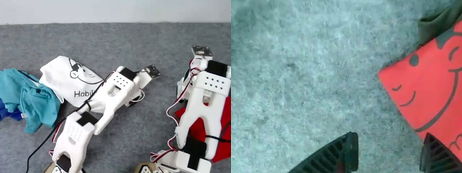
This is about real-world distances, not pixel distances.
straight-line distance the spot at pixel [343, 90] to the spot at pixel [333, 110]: 0.02 m
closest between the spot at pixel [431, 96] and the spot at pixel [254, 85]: the spot at pixel [431, 96]
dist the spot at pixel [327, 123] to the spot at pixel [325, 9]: 0.10 m
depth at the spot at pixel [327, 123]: 0.24 m
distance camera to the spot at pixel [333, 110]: 0.23 m
